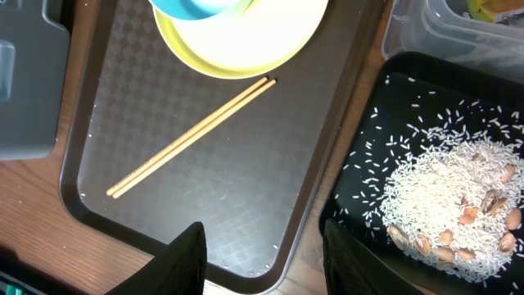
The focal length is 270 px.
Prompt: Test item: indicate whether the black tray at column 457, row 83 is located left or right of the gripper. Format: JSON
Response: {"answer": "right"}

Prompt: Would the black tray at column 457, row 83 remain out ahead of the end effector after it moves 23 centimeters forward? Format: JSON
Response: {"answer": false}

